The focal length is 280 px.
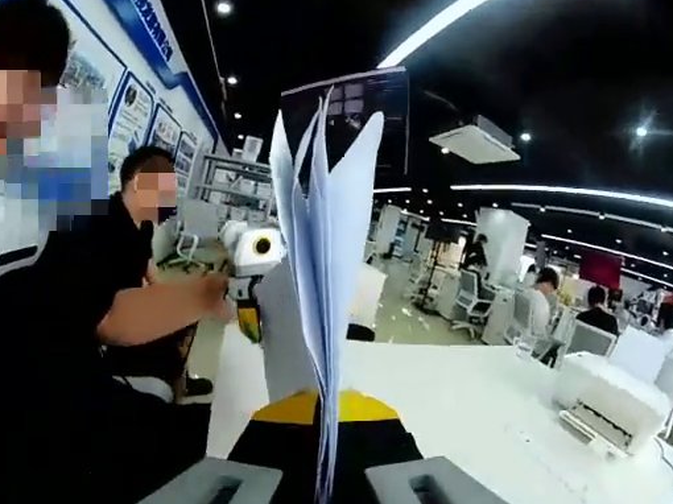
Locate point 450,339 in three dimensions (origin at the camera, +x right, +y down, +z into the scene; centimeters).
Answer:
(145.7, 109.2, 319.4)

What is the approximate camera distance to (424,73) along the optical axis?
2.345 m

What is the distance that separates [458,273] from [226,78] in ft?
14.519

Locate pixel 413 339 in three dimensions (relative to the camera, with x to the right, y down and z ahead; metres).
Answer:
(0.887, 0.988, 2.974)

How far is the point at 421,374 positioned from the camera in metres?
0.642

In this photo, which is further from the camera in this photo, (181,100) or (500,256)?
(500,256)

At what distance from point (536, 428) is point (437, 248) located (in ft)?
15.759

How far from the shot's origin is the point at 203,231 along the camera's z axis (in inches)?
109.04

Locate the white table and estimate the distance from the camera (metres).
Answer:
(482, 408), 0.501 metres

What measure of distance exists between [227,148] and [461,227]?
16.858ft

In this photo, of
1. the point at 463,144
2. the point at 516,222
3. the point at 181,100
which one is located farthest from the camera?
the point at 516,222

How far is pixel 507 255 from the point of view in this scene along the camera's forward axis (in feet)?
16.567

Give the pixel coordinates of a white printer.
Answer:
(614, 395)

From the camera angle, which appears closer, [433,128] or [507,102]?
[507,102]

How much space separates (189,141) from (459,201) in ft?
16.197

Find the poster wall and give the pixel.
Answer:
(126, 25)

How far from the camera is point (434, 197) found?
5.203 metres

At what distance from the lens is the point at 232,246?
36.3 centimetres

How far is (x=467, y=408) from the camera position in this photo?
1.632 ft

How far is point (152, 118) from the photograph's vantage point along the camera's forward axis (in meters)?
1.957
